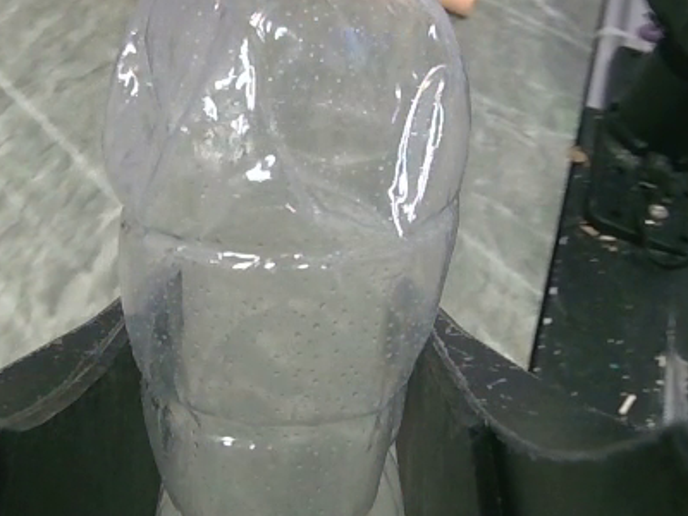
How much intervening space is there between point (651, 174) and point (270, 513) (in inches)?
15.10

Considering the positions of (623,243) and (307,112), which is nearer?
(307,112)

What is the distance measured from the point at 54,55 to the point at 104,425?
0.382 m

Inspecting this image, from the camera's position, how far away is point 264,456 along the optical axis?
94mm

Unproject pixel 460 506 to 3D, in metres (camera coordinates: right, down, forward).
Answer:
(0.013, 0.028, 0.078)

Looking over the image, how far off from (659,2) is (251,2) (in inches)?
14.10

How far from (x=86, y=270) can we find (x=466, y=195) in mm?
213

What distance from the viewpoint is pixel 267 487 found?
0.097 metres

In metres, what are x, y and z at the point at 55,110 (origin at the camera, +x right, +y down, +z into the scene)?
(-0.168, -0.086, 0.379)

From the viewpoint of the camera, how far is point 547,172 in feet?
1.375

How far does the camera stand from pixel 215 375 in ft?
0.291

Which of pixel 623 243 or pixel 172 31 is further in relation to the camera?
pixel 623 243

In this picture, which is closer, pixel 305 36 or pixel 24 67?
pixel 305 36

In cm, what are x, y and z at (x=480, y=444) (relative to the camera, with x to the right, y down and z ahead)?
(1.3, 1.8, 6.9)

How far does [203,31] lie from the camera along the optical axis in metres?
0.082

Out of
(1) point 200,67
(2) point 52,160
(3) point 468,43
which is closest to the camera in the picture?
(1) point 200,67

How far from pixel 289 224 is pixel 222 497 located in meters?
0.043

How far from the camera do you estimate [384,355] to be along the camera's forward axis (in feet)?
0.311

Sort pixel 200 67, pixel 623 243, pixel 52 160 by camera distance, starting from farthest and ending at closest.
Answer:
pixel 623 243, pixel 52 160, pixel 200 67

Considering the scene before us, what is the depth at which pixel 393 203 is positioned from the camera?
86 mm

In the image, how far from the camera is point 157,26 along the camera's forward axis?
0.280 ft

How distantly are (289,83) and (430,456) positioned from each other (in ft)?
0.178

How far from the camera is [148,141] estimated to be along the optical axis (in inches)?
3.33
